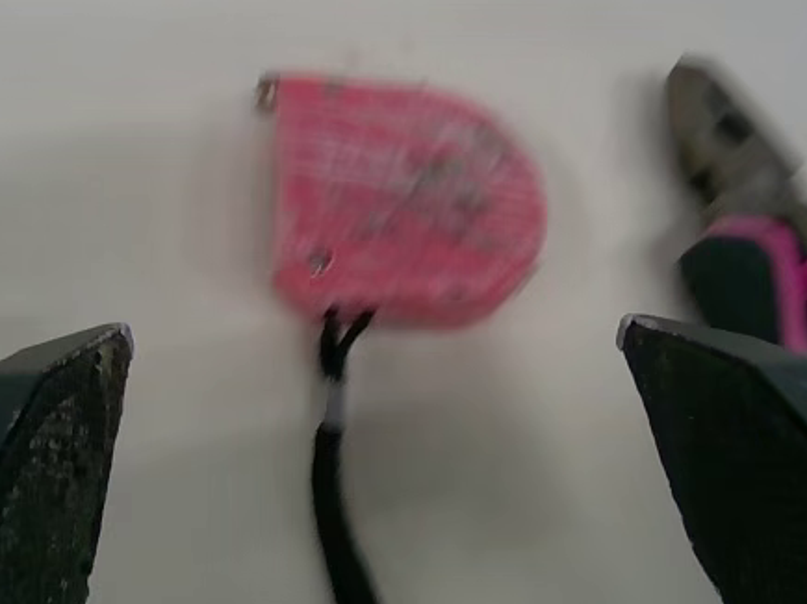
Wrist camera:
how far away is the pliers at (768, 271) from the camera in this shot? Approximately 14.3cm.
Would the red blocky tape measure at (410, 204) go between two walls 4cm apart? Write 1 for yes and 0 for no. 0
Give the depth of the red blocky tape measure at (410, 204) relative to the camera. Approximately 14.7cm.
